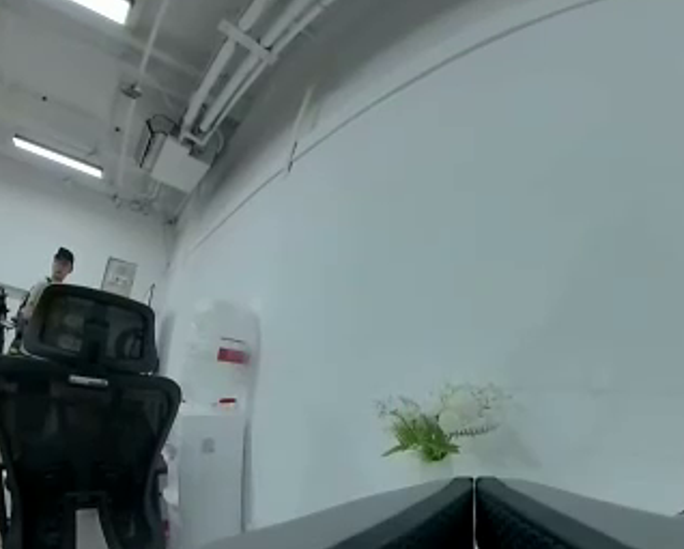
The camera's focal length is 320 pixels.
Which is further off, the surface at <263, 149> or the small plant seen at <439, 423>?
surface at <263, 149>
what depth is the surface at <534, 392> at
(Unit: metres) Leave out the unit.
0.452
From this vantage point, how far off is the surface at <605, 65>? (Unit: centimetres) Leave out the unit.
53.1
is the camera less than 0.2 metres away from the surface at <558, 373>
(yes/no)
No
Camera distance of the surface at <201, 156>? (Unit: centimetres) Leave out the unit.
337.6
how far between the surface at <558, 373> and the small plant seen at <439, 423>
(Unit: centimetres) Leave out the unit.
21.9
